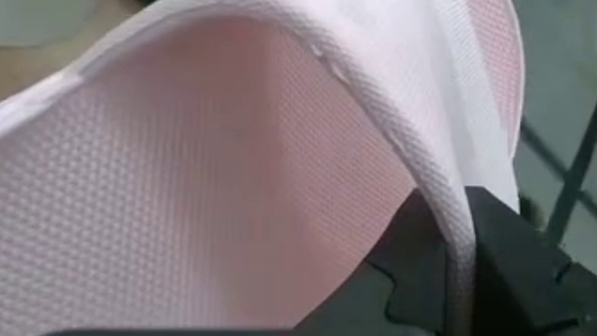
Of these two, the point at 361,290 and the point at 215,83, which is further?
the point at 215,83

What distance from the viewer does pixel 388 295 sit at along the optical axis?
6.6cm

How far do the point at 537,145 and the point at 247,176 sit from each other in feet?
6.159

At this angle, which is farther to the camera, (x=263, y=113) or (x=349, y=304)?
(x=263, y=113)

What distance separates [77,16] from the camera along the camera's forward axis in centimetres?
28.6

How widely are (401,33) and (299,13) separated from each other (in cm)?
2.5

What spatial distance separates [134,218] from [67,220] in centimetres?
1.3

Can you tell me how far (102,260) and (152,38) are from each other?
0.157 feet

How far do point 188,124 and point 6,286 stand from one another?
43 millimetres

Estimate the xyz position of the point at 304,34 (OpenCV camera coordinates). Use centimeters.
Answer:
(0.1, -1.9, 8.4)

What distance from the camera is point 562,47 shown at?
7.130ft

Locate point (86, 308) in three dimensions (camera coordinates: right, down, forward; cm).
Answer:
(-4.0, 2.7, 12.3)

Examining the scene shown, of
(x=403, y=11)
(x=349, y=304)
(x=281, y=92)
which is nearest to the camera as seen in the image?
(x=349, y=304)

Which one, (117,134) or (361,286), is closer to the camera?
(361,286)

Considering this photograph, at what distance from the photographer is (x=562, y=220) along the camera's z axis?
1736mm

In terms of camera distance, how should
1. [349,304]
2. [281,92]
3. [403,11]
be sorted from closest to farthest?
1. [349,304]
2. [403,11]
3. [281,92]

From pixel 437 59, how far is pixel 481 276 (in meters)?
0.048

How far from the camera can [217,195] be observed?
0.134 meters

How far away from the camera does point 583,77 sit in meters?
2.164

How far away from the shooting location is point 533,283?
0.067 m

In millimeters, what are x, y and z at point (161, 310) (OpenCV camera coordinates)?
(-28, 29, 131)

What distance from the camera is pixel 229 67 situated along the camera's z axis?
126 mm

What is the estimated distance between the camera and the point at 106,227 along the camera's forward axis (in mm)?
121
